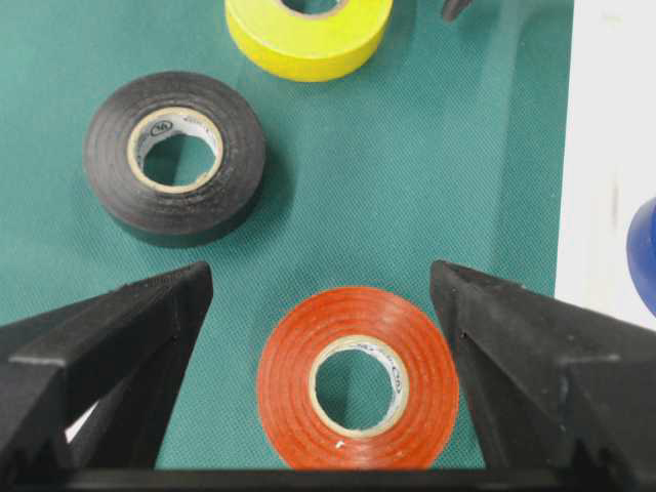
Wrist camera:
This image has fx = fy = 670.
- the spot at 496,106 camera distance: 30 cm
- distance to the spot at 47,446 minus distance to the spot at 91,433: -4 cm
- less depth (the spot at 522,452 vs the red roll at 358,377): The spot at 522,452
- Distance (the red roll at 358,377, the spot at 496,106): 14 cm
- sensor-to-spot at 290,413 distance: 23 cm
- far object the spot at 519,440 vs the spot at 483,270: The spot at 483,270
